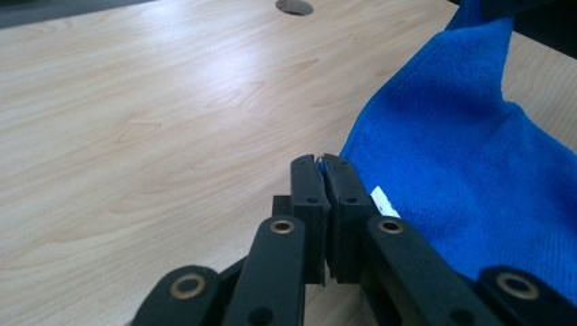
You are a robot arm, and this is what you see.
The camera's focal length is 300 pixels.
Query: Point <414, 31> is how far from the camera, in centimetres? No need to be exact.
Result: 38
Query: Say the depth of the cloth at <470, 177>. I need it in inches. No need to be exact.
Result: 8
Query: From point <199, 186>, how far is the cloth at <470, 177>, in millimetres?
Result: 178
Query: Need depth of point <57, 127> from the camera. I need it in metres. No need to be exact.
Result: 0.21
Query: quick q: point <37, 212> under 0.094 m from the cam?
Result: No.
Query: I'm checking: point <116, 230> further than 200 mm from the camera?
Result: No.
